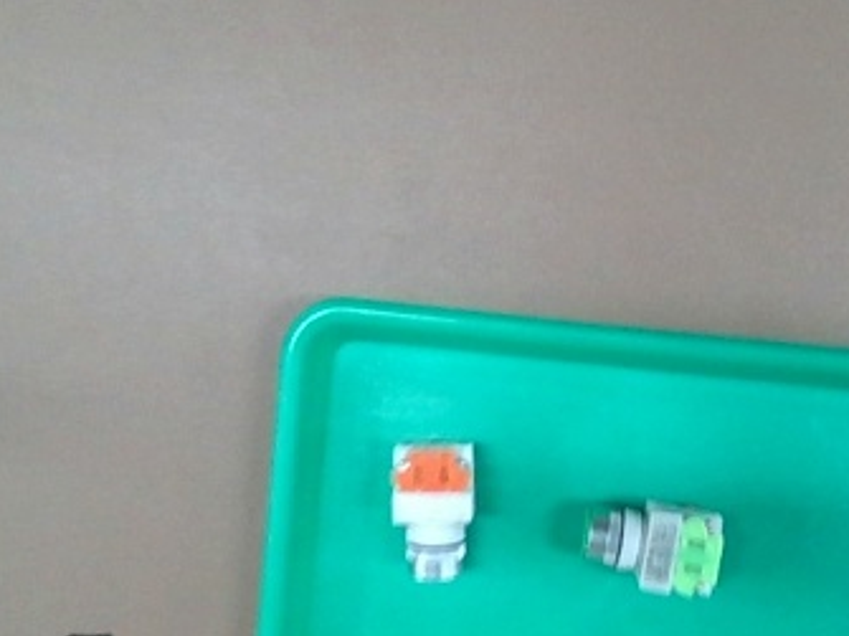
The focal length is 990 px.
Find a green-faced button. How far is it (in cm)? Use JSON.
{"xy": [667, 551], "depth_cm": 45.0}
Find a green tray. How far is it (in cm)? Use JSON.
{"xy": [840, 447], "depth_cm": 47.4}
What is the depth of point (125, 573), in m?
0.50
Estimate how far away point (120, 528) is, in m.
0.49
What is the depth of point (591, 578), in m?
0.48
